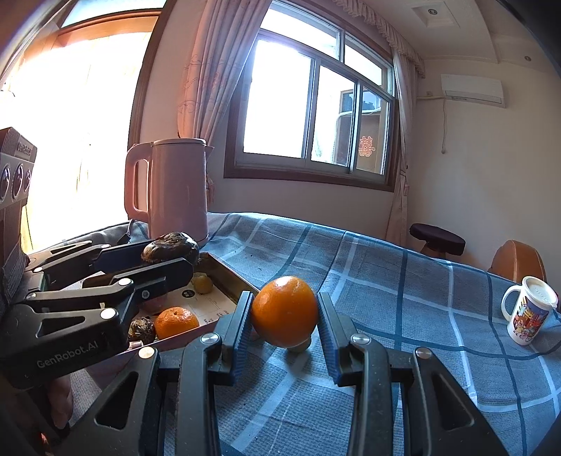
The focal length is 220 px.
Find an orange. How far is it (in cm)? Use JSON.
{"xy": [285, 307], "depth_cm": 9.7}
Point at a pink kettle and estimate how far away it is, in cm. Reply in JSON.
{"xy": [176, 162], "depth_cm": 35.7}
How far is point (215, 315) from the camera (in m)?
0.246
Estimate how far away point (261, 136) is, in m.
1.261
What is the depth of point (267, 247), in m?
0.425
